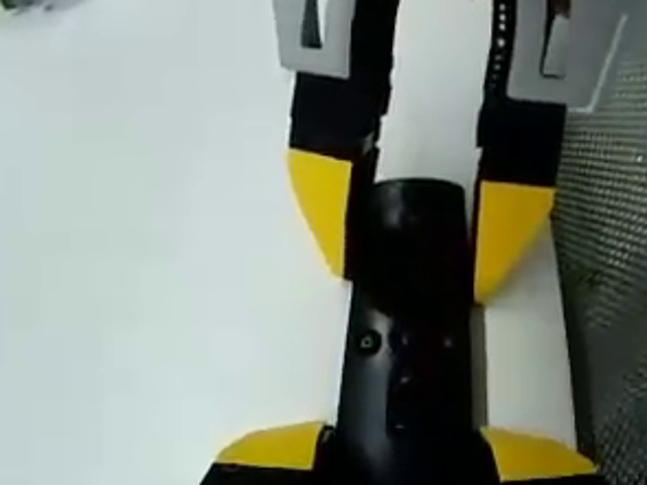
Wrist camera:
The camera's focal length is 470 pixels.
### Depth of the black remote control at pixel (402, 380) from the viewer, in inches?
4.6

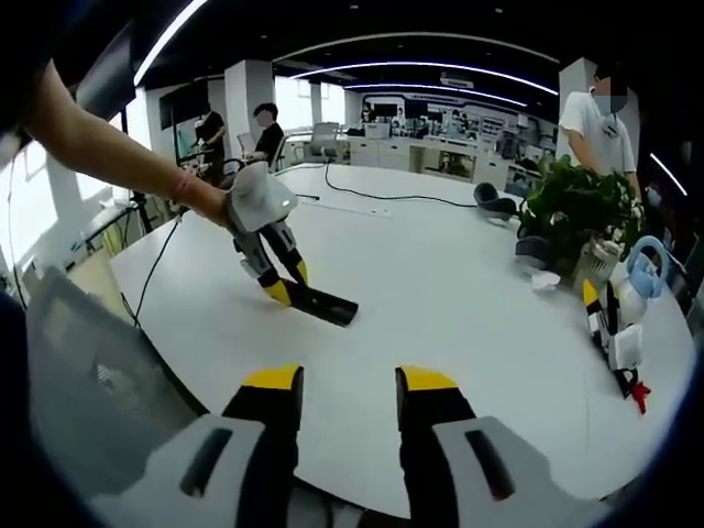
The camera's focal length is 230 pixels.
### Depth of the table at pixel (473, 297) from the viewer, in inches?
13.8

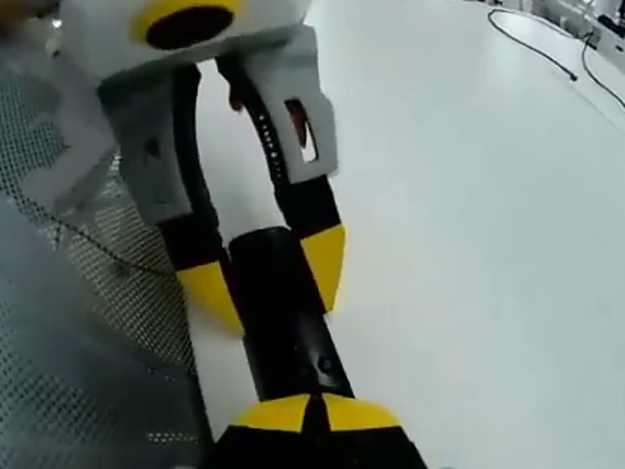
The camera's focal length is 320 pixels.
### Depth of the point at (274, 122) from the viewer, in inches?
4.6

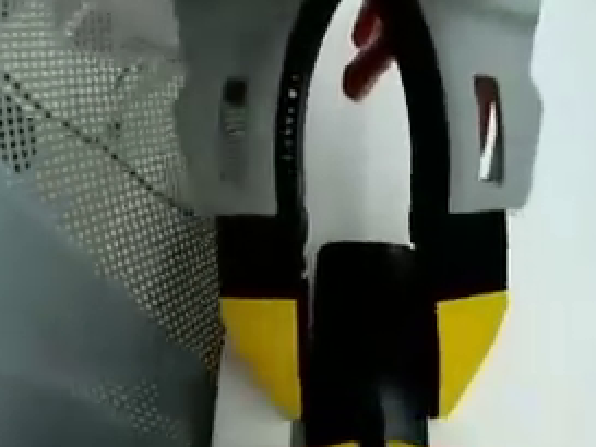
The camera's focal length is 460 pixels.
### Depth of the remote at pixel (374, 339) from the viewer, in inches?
5.4

